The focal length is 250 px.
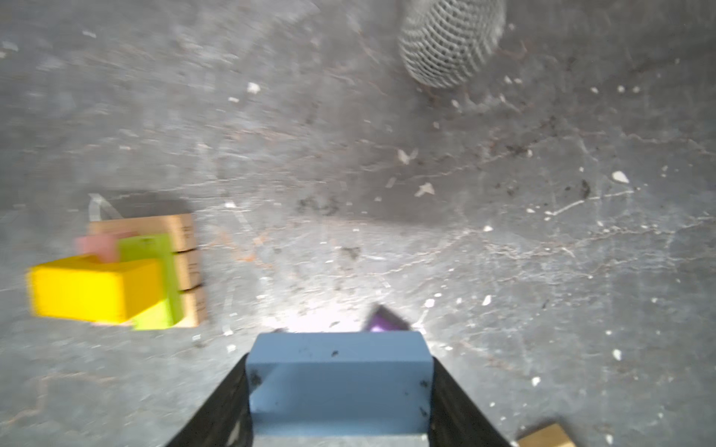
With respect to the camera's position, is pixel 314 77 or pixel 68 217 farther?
pixel 68 217

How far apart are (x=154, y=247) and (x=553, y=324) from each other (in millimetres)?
266

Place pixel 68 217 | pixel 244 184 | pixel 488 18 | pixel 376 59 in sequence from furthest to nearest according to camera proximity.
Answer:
pixel 68 217, pixel 244 184, pixel 376 59, pixel 488 18

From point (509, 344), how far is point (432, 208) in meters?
0.10

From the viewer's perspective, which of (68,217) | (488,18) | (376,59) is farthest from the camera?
(68,217)

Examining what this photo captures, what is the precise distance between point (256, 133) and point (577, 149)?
0.20 meters

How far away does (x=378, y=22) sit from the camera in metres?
0.16

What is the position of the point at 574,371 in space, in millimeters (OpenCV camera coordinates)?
(152, 91, 164)

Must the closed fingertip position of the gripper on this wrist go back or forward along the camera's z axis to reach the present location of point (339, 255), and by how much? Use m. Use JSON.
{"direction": "forward", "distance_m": 0.083}

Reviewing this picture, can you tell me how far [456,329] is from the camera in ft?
0.56

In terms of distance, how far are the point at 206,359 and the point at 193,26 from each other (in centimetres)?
23.3

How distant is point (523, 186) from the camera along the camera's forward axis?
0.15m

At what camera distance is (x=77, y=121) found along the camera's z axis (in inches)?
7.63

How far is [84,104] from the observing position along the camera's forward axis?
19.1 centimetres

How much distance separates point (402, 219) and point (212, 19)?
18.2 centimetres

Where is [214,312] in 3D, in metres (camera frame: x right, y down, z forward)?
(-0.101, 0.065, 0.197)

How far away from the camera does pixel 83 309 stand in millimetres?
139

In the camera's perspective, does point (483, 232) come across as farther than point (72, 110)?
No

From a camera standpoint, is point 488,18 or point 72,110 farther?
point 72,110

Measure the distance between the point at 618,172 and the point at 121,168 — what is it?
338 millimetres

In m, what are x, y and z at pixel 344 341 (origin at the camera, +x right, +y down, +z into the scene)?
(0.000, 0.039, 0.088)

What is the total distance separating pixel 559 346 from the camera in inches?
6.45

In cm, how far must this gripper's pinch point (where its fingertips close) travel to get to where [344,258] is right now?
8.7

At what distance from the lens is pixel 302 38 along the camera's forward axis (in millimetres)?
163

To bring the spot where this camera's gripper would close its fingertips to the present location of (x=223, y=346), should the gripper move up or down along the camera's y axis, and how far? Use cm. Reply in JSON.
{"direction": "down", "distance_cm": 4.1}

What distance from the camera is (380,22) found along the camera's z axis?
0.510 ft

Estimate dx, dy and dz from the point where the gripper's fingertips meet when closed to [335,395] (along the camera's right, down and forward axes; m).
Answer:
(-0.001, 0.002, -0.014)
